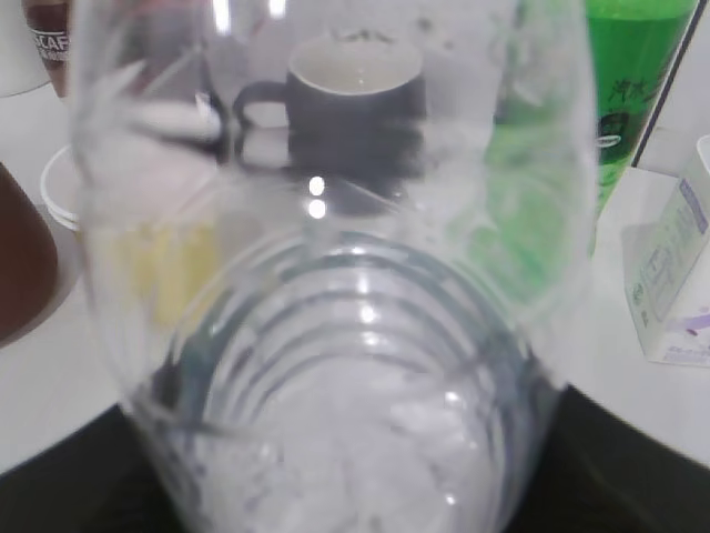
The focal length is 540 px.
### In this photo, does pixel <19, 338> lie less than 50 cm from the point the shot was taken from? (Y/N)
Y

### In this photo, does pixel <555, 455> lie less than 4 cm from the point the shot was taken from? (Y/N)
N

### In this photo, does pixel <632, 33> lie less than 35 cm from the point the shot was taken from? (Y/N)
Y

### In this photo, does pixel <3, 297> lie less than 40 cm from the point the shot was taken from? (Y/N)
Y

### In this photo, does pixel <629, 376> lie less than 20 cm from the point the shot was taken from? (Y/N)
N

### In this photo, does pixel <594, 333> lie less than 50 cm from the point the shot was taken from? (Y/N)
Y

